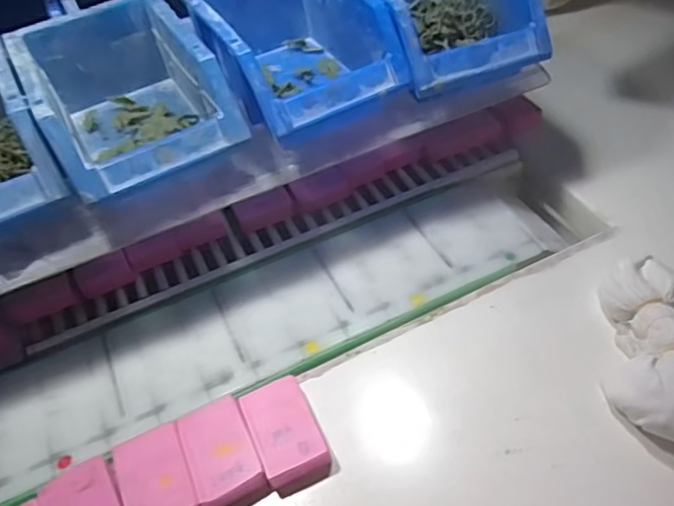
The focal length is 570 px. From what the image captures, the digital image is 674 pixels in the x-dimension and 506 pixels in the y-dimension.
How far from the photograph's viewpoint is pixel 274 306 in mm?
490

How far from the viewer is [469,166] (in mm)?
602

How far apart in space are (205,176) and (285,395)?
0.181 m

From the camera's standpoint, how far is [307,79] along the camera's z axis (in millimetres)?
528

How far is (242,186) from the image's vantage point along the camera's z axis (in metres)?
0.447

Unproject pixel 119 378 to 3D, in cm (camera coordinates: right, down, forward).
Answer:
(-16.9, 9.9, 45.8)

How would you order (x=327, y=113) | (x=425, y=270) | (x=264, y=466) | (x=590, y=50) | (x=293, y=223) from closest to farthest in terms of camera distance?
1. (x=264, y=466)
2. (x=327, y=113)
3. (x=425, y=270)
4. (x=293, y=223)
5. (x=590, y=50)

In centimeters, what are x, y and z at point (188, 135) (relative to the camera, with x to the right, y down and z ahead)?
(-10.4, -8.2, 42.2)

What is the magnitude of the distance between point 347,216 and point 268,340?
0.523 feet

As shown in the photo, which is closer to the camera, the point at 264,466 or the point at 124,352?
the point at 264,466

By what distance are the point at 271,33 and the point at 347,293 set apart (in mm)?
258

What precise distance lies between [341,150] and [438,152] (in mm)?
173

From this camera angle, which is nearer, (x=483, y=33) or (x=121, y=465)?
(x=121, y=465)

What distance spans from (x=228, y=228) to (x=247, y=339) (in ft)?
0.465

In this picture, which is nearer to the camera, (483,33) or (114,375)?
(114,375)

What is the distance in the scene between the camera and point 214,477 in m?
0.381

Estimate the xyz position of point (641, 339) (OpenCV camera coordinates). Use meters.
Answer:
(0.229, 0.064, 0.408)

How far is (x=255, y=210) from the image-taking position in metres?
0.569

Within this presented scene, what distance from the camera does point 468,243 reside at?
50.7 cm

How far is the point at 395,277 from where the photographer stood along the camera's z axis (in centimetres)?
49.3

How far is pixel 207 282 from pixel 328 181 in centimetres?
15.7

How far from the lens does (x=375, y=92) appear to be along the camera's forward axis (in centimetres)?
45.4

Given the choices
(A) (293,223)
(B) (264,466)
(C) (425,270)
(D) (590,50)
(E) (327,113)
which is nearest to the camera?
(B) (264,466)
